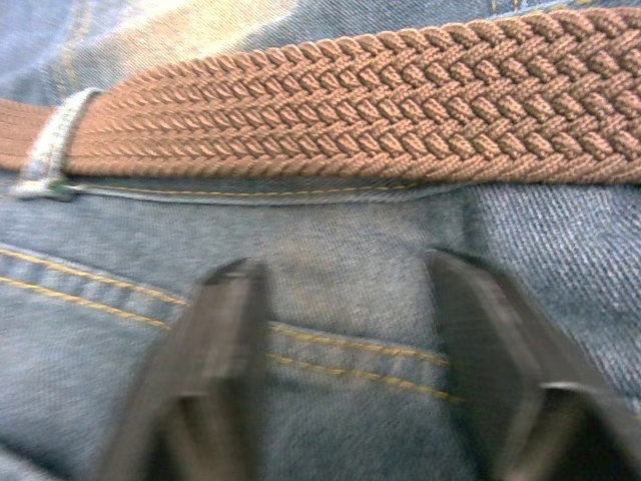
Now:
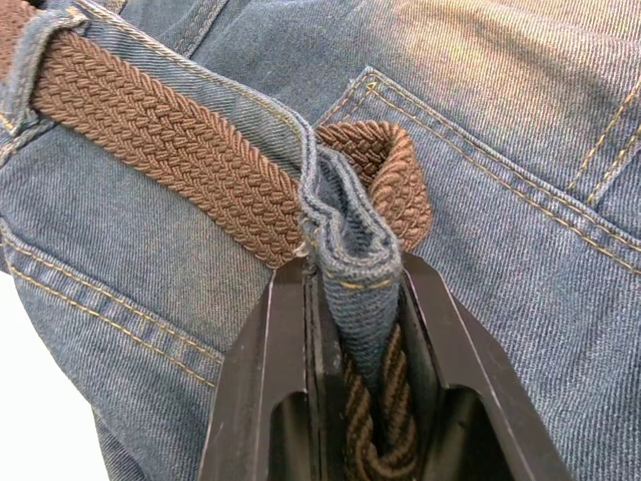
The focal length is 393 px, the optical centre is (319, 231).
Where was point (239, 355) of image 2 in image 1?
on the gripper
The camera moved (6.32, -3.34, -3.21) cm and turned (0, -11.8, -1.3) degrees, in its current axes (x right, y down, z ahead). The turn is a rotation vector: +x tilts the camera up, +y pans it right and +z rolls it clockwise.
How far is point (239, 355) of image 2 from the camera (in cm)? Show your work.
Match in image 1: it moves with the camera, so can't triangulate
Depth ≈ 6.0 cm
